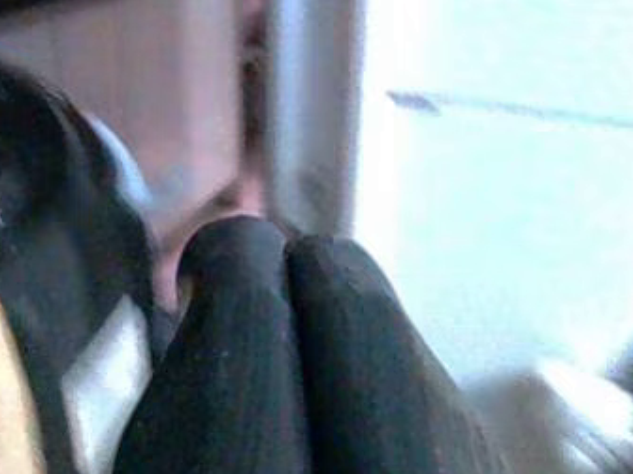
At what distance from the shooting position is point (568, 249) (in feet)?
1.232

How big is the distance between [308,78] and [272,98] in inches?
0.95

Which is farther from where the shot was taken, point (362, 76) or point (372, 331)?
point (362, 76)

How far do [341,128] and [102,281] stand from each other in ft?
0.457

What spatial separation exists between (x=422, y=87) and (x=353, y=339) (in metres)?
0.299

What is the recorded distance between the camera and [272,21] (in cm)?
35.5

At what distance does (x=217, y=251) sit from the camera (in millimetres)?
83

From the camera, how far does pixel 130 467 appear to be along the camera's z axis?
62 millimetres

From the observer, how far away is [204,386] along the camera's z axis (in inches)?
2.47

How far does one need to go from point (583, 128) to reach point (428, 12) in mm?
83

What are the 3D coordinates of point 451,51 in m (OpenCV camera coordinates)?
(0.059, -0.082, 0.345)

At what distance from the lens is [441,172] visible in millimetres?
374

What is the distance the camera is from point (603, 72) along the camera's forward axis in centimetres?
32.9

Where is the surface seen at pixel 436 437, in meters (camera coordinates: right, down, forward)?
(0.009, 0.016, 0.064)

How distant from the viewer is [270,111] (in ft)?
1.241

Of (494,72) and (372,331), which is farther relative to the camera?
(494,72)

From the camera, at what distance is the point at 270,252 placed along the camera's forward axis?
0.278 feet

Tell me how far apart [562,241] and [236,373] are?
13.10 inches

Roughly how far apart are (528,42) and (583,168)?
0.204ft

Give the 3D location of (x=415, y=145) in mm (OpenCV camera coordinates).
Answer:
(46, -44, 371)
